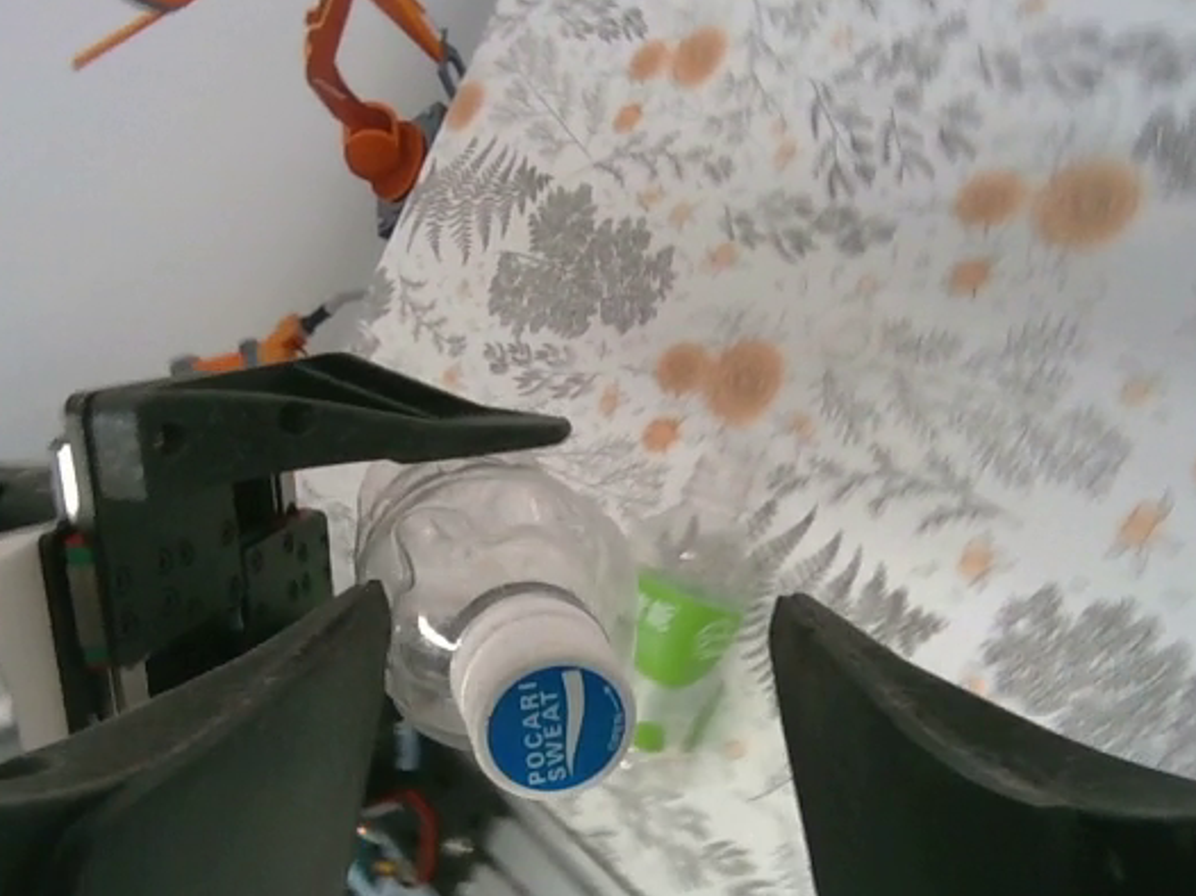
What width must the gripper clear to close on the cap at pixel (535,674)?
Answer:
Around 0.029 m, I'd say.
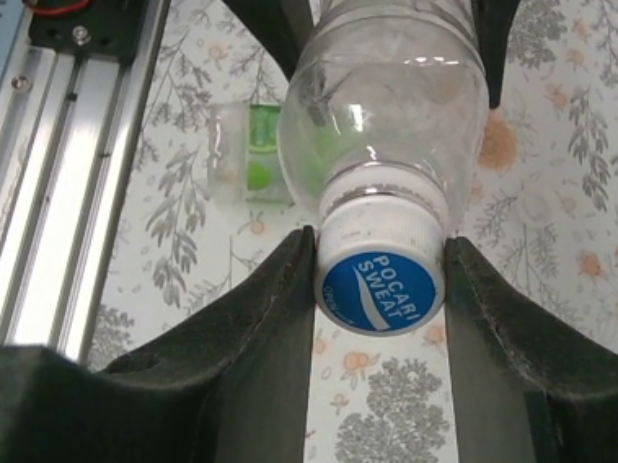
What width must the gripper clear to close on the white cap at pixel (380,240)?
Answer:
Around 0.027 m, I'd say.
